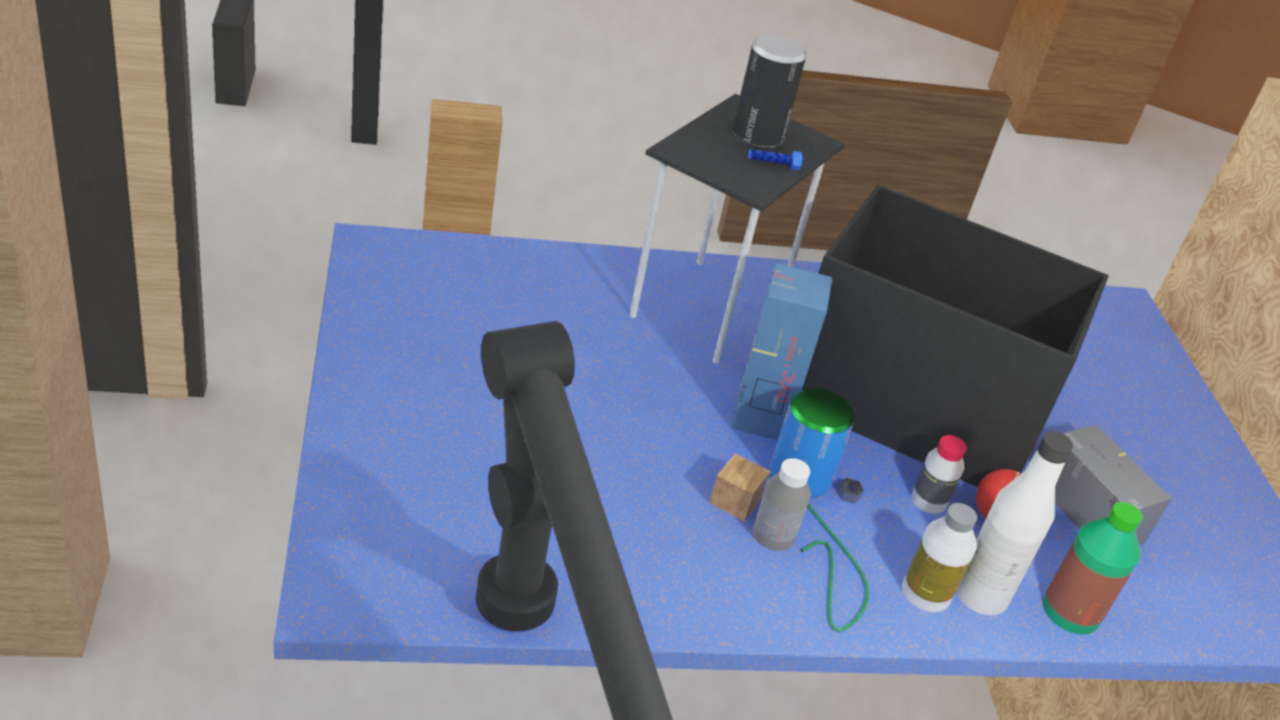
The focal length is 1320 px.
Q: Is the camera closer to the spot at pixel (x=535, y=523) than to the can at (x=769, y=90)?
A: yes
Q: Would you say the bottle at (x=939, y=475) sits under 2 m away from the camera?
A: yes
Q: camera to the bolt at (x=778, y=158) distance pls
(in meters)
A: 1.57
